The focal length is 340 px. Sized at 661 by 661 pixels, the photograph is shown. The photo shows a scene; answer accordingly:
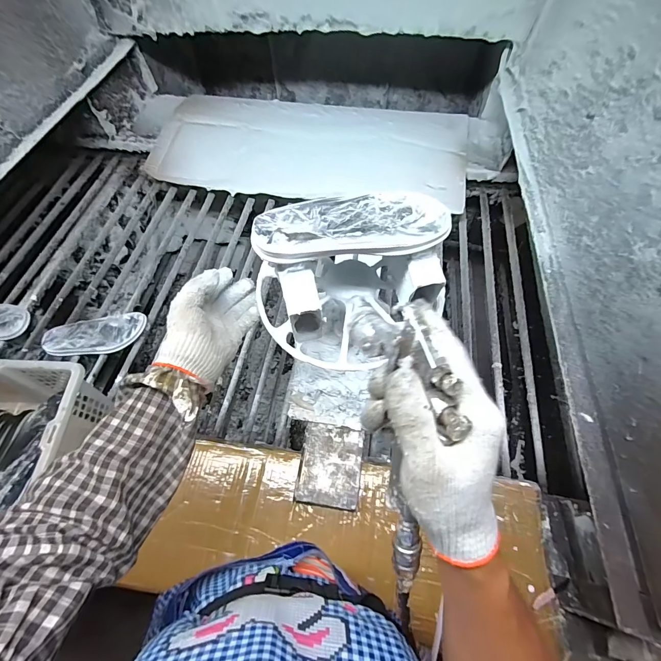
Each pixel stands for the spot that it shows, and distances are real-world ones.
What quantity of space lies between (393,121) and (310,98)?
2.235ft

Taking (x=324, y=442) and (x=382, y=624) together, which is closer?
(x=382, y=624)

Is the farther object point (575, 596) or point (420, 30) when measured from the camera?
point (420, 30)

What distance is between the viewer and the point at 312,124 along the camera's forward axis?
1110 millimetres

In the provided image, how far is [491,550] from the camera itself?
23.0cm

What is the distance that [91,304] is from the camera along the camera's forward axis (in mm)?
1073

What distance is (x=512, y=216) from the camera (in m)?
0.987

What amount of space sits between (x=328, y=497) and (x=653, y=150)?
2.349ft

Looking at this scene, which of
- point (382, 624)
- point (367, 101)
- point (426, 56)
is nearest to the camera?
point (382, 624)

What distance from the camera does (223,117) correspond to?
114.3 centimetres

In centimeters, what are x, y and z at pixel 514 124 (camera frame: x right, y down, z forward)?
(49.3, -55.2, 90.0)

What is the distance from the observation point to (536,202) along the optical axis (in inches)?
29.83

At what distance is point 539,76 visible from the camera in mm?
840

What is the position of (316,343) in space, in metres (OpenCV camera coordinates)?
(-0.028, 0.025, 0.667)

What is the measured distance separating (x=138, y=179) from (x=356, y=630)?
134.1cm

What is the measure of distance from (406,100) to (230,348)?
5.276ft

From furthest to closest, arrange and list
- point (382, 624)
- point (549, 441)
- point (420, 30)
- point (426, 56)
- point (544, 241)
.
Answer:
point (426, 56), point (420, 30), point (549, 441), point (544, 241), point (382, 624)

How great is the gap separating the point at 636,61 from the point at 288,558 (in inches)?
34.68

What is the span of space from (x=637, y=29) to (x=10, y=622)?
100.0 centimetres

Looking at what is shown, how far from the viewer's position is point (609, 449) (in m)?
0.486

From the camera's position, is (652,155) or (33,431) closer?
(652,155)

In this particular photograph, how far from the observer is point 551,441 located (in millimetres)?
805

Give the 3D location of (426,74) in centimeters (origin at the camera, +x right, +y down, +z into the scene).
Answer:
(41.3, -110.6, 145.1)
